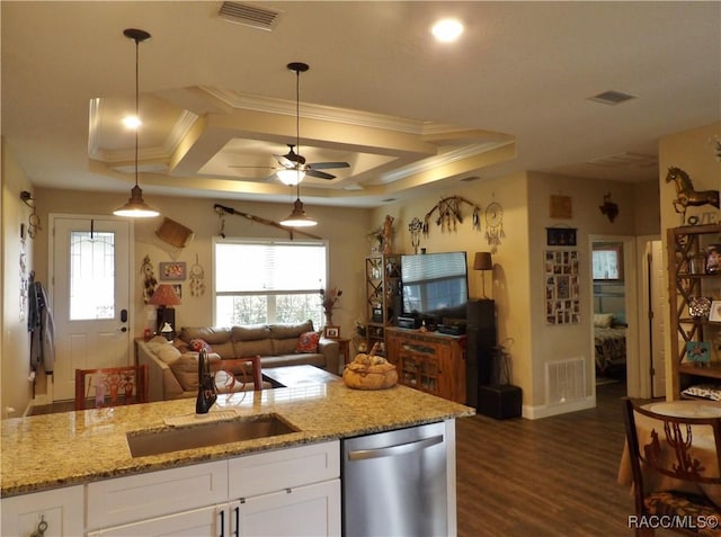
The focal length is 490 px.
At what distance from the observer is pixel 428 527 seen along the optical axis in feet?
7.49

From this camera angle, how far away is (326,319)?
7.76m

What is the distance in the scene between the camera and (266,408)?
2469 millimetres

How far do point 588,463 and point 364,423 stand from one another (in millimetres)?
2742

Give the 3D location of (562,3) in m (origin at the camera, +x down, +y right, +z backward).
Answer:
(-1.12, 0.86, -2.10)

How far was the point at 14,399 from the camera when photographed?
4316 millimetres

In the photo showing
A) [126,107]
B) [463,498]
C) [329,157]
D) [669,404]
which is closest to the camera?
[669,404]

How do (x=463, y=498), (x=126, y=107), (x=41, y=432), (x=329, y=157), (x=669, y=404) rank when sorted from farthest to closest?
(x=329, y=157) > (x=126, y=107) > (x=463, y=498) > (x=669, y=404) > (x=41, y=432)

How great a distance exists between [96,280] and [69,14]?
16.4 feet

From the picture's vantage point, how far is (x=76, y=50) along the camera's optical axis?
96.8 inches

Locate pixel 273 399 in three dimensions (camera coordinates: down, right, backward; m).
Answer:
(0.70, -0.47, -2.64)

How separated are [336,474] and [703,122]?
370cm

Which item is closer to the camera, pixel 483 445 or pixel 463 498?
pixel 463 498

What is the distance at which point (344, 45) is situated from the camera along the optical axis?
2.46m

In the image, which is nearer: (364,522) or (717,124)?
(364,522)

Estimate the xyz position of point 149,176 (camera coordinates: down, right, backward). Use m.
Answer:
(-1.12, -2.56, -5.98)

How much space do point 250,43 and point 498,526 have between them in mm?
3084

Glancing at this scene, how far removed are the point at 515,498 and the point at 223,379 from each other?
7.83ft

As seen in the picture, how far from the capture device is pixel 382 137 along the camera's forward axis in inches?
172

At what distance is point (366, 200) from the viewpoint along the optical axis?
24.4 feet

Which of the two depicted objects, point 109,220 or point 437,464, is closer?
point 437,464

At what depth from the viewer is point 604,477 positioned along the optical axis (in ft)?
12.2

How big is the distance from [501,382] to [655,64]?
12.3ft
